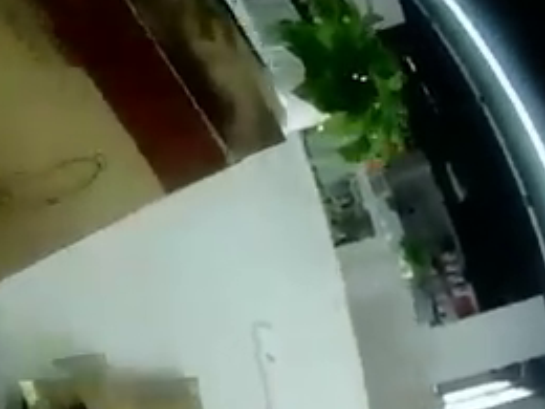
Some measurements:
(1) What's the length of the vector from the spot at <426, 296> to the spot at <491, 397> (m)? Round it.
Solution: 1.4 meters
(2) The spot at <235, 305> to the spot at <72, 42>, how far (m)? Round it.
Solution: 0.4 meters
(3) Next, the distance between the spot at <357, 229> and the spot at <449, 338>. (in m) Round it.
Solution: 1.9 meters
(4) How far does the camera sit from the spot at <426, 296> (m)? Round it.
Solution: 5.0 meters
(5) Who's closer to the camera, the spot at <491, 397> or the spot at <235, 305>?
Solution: the spot at <235, 305>
